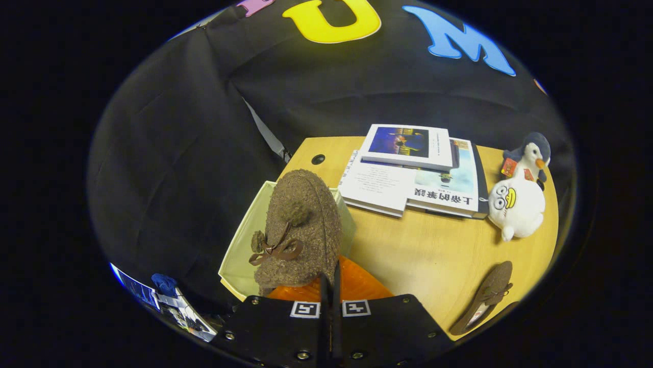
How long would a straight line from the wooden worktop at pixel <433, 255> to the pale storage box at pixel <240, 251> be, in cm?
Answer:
Approximately 43 centimeters
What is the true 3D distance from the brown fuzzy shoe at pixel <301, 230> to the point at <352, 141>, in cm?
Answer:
Approximately 60 centimeters
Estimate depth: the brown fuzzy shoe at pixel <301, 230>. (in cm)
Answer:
Approximately 13 centimeters
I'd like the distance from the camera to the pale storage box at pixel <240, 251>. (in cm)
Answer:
Approximately 31 centimeters
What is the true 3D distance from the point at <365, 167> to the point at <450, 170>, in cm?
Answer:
Approximately 22 centimeters
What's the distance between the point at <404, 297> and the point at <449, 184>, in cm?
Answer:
Approximately 35 centimeters
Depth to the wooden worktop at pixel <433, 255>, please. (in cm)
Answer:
Approximately 30 centimeters
